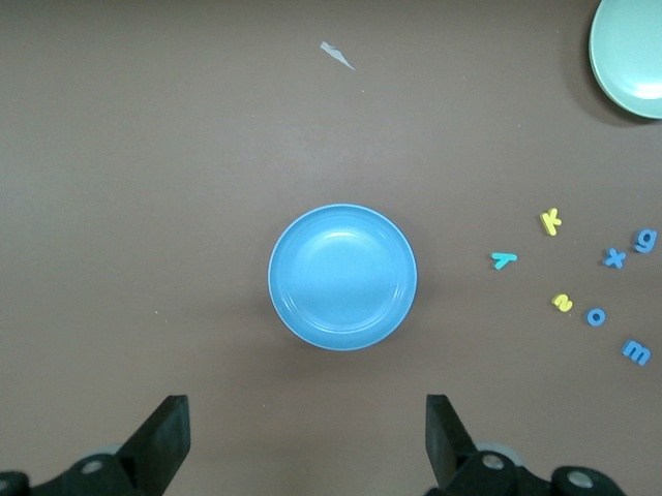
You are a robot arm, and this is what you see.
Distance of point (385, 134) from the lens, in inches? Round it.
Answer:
It's roughly 21 in from the lens.
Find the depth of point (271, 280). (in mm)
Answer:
Roughly 535 mm from the viewpoint.
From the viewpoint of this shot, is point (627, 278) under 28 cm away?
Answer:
no
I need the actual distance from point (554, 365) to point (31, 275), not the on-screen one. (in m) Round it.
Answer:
Around 0.75 m.
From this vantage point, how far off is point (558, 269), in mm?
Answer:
It's about 560 mm away.
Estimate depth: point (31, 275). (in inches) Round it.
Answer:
Point (31, 275) sits about 22 in away.
